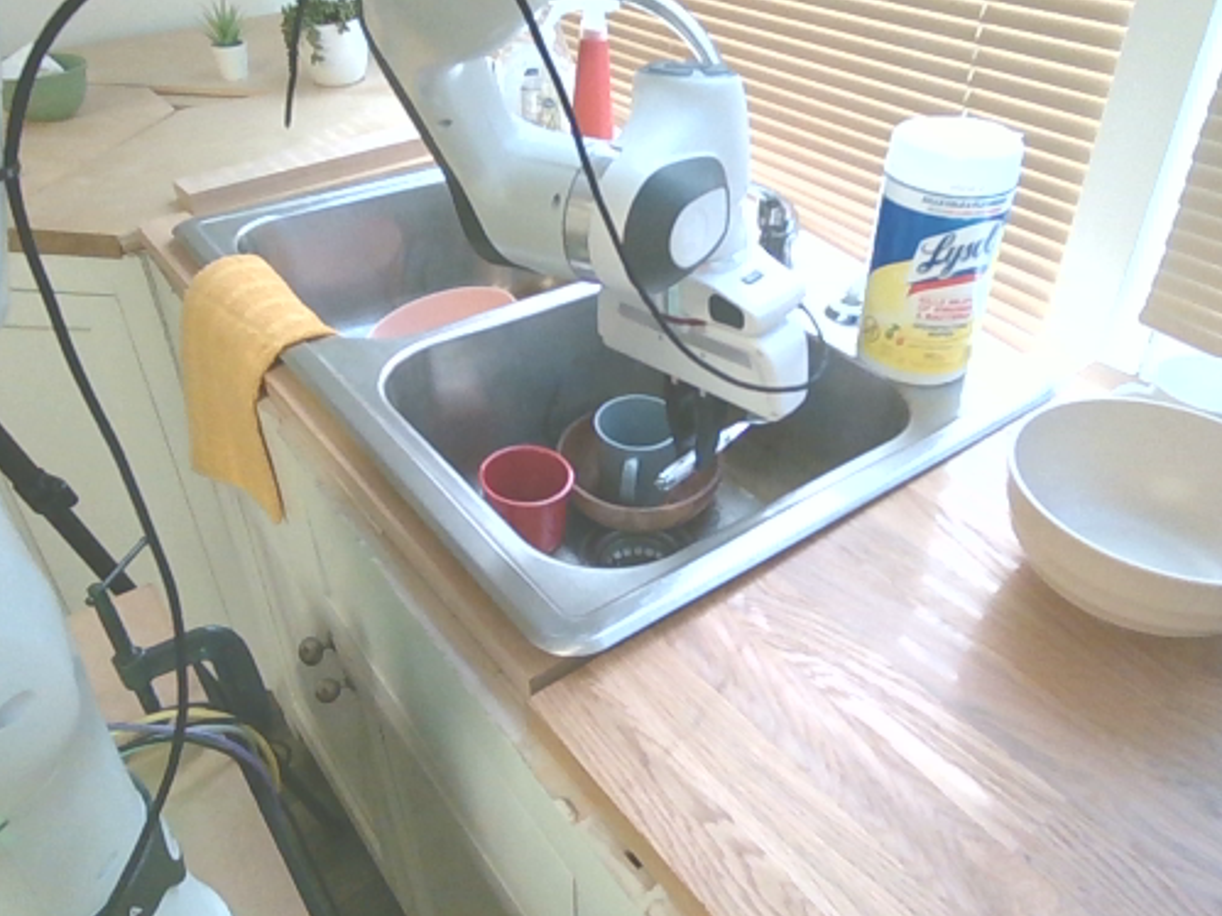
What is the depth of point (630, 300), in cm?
79.6
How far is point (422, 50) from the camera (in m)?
0.484
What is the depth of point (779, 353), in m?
0.708
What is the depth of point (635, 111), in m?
0.632
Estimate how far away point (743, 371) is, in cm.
73.9
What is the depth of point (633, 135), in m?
0.619
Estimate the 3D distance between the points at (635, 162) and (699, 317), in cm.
15.0
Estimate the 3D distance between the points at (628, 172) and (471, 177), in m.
0.109
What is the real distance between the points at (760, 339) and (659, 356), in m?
0.121
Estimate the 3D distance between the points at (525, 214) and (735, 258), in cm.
16.6
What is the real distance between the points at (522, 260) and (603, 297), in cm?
16.4
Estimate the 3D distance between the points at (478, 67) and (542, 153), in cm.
7.0
